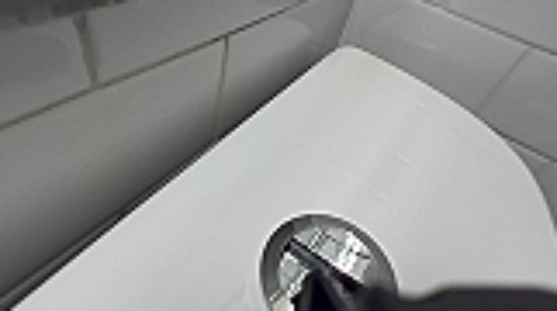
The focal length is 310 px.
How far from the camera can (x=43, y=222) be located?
0.18m

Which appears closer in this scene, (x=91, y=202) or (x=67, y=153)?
(x=67, y=153)

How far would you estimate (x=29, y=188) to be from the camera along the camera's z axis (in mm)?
159

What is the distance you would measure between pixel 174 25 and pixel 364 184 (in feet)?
0.62

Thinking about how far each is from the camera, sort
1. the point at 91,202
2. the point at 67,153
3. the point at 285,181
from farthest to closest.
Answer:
the point at 285,181 > the point at 91,202 > the point at 67,153

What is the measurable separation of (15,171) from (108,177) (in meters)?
0.06

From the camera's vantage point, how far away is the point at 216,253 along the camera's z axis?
20.1 cm

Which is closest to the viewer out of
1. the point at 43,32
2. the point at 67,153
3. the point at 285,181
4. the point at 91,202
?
the point at 43,32

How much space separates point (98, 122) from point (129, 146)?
0.113ft

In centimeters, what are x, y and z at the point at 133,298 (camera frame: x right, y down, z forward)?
(-8.2, 8.1, 16.9)

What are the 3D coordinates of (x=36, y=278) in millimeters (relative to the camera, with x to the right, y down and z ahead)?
(-160, 81, 196)

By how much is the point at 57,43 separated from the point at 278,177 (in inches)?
6.63

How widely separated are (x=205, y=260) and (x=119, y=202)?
3.41 inches

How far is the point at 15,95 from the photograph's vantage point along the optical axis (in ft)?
0.43

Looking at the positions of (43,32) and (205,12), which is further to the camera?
(205,12)

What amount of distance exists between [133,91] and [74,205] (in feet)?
0.27

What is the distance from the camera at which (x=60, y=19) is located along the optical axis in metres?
0.13

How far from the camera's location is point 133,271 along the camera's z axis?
0.18 m

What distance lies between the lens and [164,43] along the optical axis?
0.618 feet

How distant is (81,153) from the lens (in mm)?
177

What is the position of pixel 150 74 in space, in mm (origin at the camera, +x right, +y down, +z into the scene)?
(-79, -50, 191)

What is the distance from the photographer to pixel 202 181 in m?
0.23
